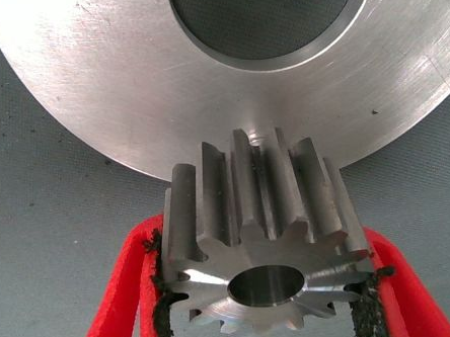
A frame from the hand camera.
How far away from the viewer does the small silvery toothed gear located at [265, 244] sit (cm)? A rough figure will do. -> 7 centimeters, roughly.
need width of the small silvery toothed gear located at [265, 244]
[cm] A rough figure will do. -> I'd estimate 4 centimeters.
